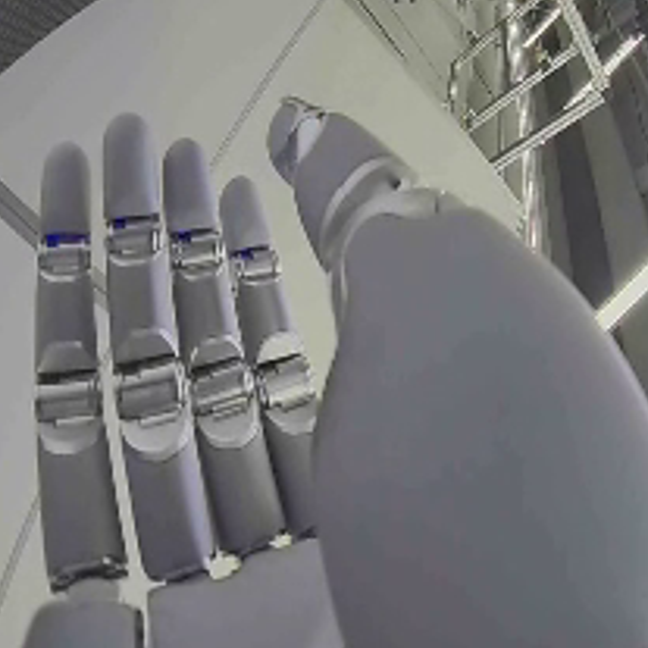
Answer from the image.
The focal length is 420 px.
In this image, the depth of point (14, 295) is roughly 85.2 cm.
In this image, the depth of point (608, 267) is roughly 226.7 cm.
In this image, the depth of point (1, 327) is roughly 84.9 cm.
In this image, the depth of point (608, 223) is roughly 234.1 cm.
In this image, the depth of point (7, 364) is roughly 88.7 cm.
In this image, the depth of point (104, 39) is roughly 91.7 cm.
